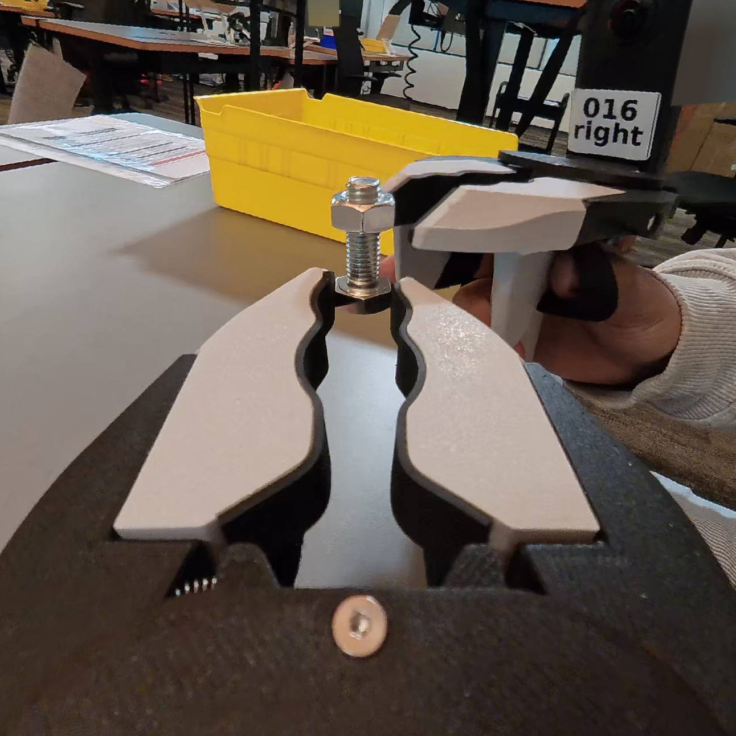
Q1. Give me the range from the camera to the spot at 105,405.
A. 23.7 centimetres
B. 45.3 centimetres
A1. A

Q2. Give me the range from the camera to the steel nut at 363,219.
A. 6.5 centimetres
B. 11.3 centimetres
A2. B

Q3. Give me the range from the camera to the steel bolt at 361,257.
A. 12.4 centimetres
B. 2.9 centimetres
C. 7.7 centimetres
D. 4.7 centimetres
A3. A

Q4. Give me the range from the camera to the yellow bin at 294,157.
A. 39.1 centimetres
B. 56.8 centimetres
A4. A

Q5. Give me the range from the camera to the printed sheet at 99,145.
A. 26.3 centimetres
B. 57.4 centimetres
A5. B

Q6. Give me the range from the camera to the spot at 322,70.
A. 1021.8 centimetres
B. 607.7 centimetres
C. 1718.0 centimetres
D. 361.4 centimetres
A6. D

